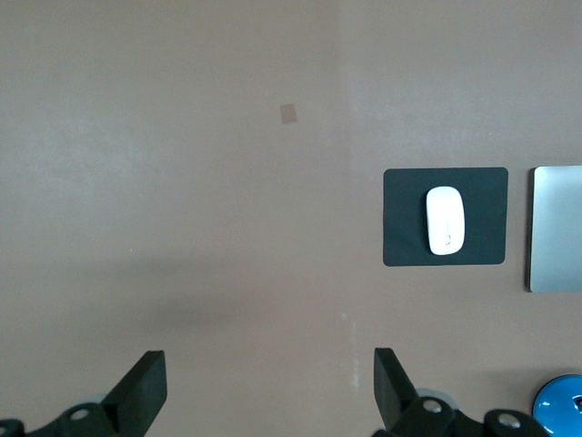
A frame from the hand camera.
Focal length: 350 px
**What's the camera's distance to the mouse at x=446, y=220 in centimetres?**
56.0 cm.

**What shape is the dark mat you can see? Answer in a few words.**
Rectangle with rounded corners

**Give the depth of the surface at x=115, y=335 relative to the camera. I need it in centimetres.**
About 60.6 cm.

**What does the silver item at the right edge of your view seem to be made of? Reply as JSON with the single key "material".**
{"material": "metal"}

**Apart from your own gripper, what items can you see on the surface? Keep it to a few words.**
Mouse, dark mat, silver flat device, blue round object, small tan square

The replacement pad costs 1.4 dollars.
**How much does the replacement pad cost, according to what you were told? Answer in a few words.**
1.4 dollars

